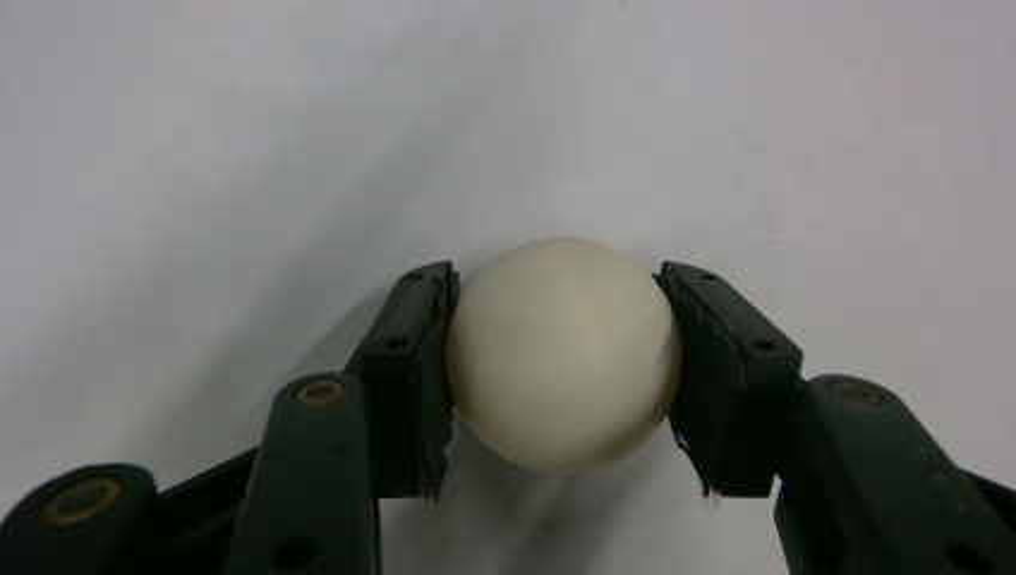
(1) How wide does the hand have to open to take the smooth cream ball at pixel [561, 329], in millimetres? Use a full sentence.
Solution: To grasp the smooth cream ball at pixel [561, 329], the gripper must open about 34 mm.
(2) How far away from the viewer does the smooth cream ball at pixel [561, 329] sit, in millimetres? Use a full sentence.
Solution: The distance from the camera to the smooth cream ball at pixel [561, 329] is 70 mm.
